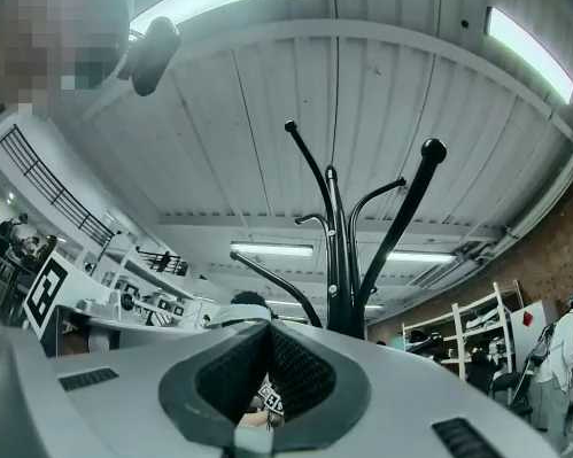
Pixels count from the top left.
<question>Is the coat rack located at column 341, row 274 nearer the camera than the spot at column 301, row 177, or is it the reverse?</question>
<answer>coat rack located at column 341, row 274</answer>
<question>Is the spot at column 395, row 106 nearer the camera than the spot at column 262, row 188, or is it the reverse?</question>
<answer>spot at column 395, row 106</answer>
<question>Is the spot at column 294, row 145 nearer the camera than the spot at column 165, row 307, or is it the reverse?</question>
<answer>spot at column 294, row 145</answer>
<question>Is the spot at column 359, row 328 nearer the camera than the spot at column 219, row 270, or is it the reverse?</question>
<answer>spot at column 359, row 328</answer>
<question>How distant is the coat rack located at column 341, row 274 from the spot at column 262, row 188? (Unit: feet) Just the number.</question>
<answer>6.2</answer>
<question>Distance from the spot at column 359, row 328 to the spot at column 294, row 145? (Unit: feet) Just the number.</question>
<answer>5.4</answer>
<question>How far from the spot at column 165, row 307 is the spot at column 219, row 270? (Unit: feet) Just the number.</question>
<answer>5.0</answer>
